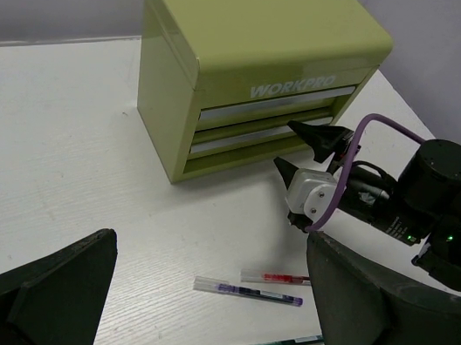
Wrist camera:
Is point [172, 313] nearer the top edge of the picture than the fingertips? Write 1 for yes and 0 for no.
0
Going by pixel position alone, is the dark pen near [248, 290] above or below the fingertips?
below
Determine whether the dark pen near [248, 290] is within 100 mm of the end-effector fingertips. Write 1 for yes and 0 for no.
0
